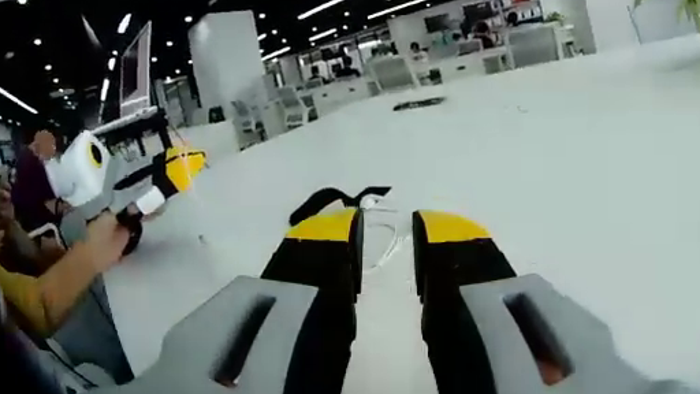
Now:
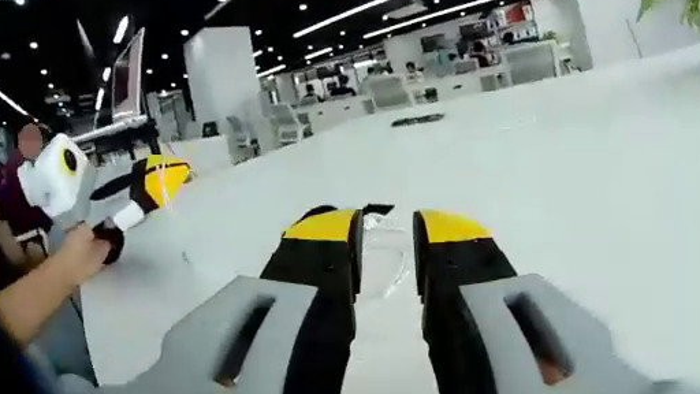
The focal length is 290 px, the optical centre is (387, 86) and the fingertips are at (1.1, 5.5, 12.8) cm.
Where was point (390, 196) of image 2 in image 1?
[388, 178]
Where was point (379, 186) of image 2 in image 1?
[380, 168]
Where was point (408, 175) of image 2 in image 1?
[408, 158]
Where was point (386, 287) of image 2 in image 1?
[380, 258]
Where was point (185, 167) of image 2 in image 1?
[201, 155]
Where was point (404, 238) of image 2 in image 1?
[397, 217]
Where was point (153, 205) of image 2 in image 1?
[174, 190]
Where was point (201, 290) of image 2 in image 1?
[219, 268]
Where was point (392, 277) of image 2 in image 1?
[386, 249]
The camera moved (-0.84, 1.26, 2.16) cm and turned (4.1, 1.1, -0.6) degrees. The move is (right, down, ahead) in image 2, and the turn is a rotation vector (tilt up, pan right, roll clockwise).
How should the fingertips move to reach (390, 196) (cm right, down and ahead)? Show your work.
Same point in image 1: (388, 178)
Lens distortion: small
Without the rotation = (388, 178) rotated by (-4.1, -1.1, 0.6) degrees = (381, 201)
Parallax in x = 381 - 390 = -9 px, too small to triangulate
Depth ≈ 32.2 cm
Right of the camera ≈ 0.4 cm
Down from the camera ≈ 12.9 cm
From the fingertips = (right, down, depth) - fingertips = (0.4, 12.9, 32.2) - (1.1, 5.5, 12.8) = (-0.7, 7.4, 19.4) cm
Would closing now pinch that exact spot? no
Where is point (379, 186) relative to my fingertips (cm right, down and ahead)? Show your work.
Same point in image 1: (380, 168)
Lens distortion: small
Without the rotation = (380, 168) rotated by (-4.1, -1.1, 0.6) degrees = (373, 191)
Parallax in x = 373 - 379 = -6 px, too small to triangulate
Depth ≈ 36.0 cm
Right of the camera ≈ -1.0 cm
Down from the camera ≈ 13.0 cm
From the fingertips = (right, down, depth) - fingertips = (-1.0, 13.0, 36.0) - (1.1, 5.5, 12.8) = (-2.1, 7.5, 23.2) cm
Would closing now pinch that exact spot? no
